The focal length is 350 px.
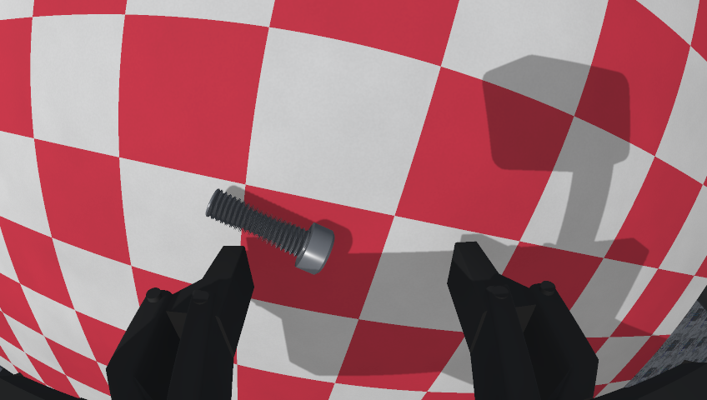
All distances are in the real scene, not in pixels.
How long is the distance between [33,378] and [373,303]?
34.4 centimetres

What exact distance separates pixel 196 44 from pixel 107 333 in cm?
16.2

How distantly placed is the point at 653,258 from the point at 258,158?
0.607ft

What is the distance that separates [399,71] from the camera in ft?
0.303

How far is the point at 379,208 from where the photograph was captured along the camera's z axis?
0.367ft

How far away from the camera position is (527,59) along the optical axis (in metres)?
0.089

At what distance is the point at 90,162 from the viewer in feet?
0.340

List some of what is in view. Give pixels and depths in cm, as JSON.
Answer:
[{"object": "bolt", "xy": [285, 236], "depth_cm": 10.4}]

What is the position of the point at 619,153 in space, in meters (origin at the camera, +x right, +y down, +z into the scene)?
(0.099, -0.017, 0.102)

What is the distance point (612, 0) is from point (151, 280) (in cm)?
20.5

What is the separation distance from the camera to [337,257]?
0.396 ft

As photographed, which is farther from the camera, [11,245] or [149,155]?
[11,245]

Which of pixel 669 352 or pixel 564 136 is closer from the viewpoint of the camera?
pixel 564 136

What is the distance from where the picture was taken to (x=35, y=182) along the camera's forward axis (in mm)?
107

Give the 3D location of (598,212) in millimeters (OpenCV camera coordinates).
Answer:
(97, 5, 113)

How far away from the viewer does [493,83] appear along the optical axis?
0.306 feet

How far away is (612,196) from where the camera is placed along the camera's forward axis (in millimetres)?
110
